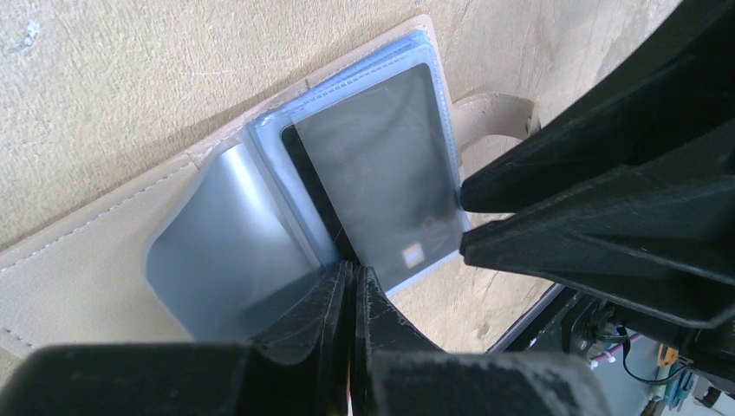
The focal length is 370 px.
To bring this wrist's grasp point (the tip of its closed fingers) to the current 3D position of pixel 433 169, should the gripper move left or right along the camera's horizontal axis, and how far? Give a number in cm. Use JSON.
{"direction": "right", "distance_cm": 3.3}

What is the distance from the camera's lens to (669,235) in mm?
108

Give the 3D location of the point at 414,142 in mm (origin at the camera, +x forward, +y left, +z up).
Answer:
(148, -16, 27)

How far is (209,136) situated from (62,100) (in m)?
0.03

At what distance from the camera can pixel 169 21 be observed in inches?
3.71

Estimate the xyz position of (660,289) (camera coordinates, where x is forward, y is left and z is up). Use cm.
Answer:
(12.2, -9.5, -2.6)

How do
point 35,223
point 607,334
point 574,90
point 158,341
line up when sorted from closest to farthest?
point 35,223 → point 158,341 → point 574,90 → point 607,334

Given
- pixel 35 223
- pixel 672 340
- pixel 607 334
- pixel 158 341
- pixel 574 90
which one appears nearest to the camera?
pixel 35 223

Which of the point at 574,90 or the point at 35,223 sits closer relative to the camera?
the point at 35,223

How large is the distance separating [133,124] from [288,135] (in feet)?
0.14

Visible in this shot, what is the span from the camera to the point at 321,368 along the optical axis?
6.2 centimetres

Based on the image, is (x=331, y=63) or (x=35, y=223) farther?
(x=331, y=63)

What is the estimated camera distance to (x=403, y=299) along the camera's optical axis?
187mm

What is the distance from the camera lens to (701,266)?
0.343 ft

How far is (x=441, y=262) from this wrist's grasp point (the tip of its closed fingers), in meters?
0.05

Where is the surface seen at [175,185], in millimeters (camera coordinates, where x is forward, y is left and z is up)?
(104, 56, 7)

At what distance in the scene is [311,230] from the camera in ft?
0.44

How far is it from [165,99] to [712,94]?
162mm

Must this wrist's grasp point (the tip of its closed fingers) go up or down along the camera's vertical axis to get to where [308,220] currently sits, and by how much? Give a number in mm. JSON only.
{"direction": "up", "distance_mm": 21}

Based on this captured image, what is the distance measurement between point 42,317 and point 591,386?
0.401 ft

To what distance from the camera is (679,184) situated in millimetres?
94

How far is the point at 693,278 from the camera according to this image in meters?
0.12

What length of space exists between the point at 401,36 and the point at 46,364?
5.43 inches

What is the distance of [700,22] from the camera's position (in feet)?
0.35

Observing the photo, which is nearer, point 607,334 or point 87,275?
point 87,275

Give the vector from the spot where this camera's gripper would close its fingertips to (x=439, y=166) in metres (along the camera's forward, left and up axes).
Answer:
(0.010, -0.036, 0.043)

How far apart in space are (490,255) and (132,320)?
0.379ft
